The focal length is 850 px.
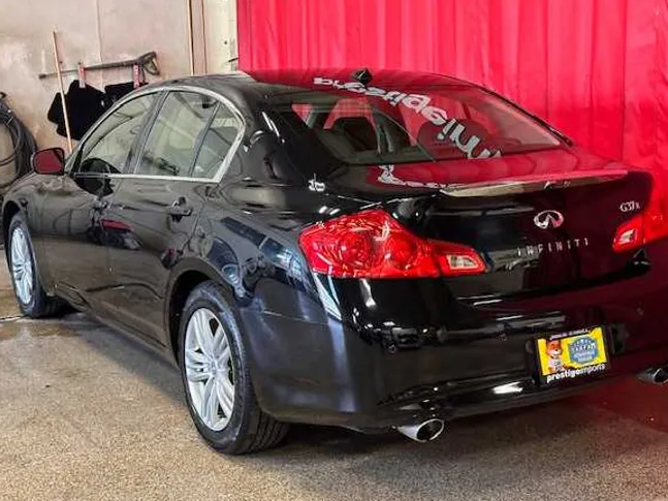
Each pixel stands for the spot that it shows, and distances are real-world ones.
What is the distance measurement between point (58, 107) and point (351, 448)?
21.1 ft

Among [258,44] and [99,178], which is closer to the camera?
[99,178]

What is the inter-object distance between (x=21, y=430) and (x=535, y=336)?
77.7 inches

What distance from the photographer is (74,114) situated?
27.8 ft

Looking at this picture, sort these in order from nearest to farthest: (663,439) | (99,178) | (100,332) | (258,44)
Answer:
1. (663,439)
2. (99,178)
3. (100,332)
4. (258,44)

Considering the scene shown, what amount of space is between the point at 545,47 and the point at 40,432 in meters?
3.06

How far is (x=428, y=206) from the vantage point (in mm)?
2357

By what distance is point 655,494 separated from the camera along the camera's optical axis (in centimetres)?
255

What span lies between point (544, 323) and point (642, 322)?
0.38m

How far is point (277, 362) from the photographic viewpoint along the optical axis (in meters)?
2.53

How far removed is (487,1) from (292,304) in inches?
117

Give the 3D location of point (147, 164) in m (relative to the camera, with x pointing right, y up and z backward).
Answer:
(-0.76, 0.35, -3.47)

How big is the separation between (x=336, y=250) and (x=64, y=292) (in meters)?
2.29

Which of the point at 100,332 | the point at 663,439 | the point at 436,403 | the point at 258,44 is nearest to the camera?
the point at 436,403

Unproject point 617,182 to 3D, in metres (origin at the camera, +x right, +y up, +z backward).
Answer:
(0.88, 0.21, -2.63)

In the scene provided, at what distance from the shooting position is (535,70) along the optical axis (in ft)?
14.8

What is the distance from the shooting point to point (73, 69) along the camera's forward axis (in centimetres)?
843

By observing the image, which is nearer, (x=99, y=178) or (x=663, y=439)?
(x=663, y=439)

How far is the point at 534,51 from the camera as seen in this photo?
450 cm

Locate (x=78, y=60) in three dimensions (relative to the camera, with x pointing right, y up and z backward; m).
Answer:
(-2.51, 1.87, -8.43)

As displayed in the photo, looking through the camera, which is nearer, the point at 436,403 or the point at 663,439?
the point at 436,403

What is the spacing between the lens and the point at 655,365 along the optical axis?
2.67m

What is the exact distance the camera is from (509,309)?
2400 mm
